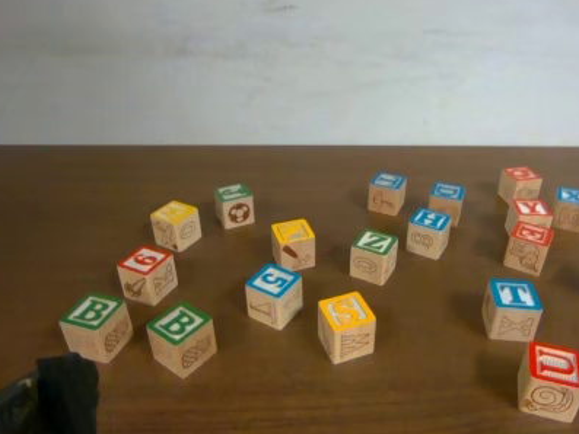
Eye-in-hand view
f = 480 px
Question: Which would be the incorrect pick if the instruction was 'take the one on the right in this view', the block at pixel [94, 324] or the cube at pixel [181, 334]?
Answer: the block

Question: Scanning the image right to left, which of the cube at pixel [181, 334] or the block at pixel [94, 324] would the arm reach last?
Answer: the block

